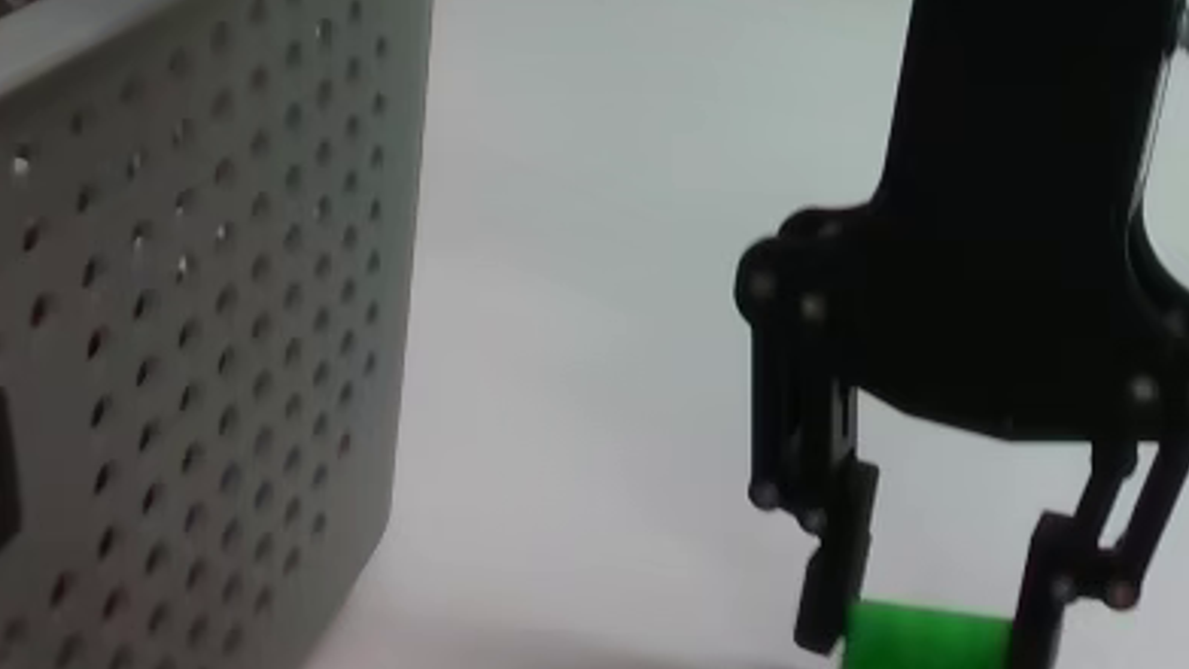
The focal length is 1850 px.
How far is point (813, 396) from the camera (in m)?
0.307
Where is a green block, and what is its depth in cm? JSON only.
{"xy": [919, 655], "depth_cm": 34.2}
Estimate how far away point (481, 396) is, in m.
0.426
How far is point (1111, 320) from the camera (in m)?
0.288
